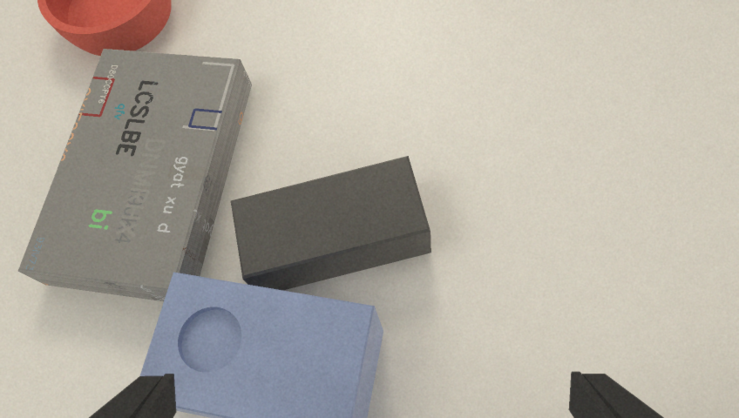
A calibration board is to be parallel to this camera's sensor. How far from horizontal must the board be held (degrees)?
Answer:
roughly 24°
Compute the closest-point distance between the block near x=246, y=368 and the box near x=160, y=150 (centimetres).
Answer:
roughly 0.5 cm
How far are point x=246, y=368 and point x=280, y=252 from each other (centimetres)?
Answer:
roughly 3.9 cm
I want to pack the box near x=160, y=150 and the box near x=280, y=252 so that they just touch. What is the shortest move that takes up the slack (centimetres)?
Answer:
roughly 1.2 cm
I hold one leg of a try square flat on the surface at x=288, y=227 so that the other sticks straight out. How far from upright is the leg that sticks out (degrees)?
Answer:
roughly 0°
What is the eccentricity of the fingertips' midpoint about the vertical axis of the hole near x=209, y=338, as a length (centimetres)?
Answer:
roughly 5.4 cm
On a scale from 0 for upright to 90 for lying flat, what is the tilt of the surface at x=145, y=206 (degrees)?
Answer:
roughly 90°
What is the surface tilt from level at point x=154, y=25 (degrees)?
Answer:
roughly 77°
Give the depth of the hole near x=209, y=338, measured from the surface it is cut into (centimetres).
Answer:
roughly 0.3 cm
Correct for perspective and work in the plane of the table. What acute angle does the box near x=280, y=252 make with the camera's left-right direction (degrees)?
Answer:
roughly 13°
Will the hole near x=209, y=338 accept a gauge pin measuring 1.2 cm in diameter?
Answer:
yes
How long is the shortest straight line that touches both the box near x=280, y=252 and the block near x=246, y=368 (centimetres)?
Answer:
roughly 0.4 cm
